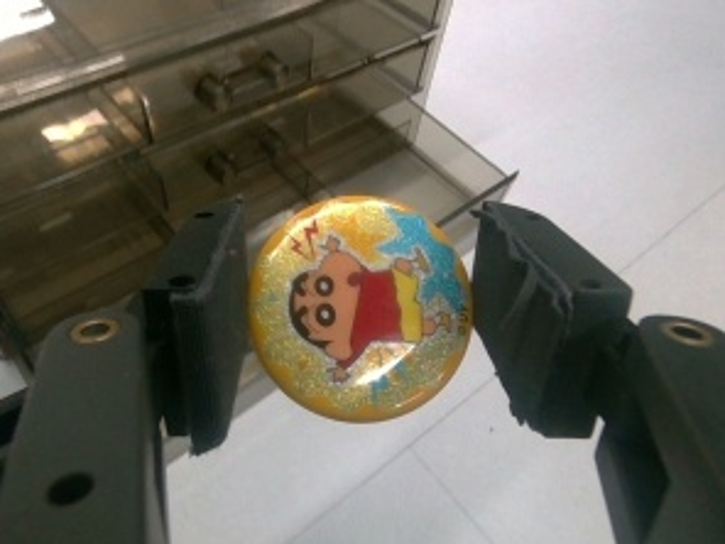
Tell me how far into the scene the round cartoon badge sits, measured from the camera.
Answer:
10.5 centimeters
In the real world, how wide is the round cartoon badge?
Answer:
4.5 centimeters
